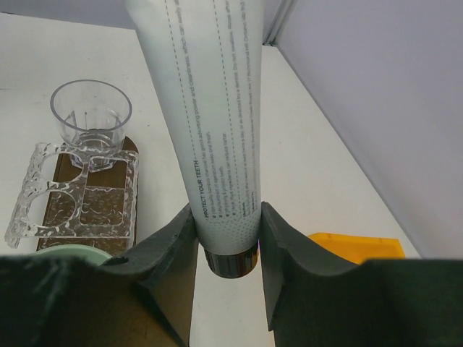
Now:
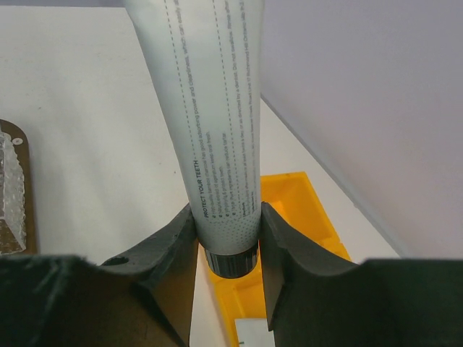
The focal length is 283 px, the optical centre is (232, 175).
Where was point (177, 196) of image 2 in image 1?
hidden
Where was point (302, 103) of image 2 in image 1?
[392, 162]
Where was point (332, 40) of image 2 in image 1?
[443, 105]
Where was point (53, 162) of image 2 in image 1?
[154, 179]
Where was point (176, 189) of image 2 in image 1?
hidden
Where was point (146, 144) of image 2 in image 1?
hidden
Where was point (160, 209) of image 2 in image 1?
hidden
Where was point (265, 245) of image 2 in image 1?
on the gripper
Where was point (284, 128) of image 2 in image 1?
[368, 183]
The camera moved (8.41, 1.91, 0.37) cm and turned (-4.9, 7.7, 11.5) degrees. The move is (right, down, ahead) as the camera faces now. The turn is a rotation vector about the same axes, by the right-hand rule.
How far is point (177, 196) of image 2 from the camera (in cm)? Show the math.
In image 1: hidden, so can't triangulate
Estimated depth ≈ 43.5 cm
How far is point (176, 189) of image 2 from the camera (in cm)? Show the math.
In image 1: hidden, so can't triangulate
Estimated depth ≈ 44.0 cm
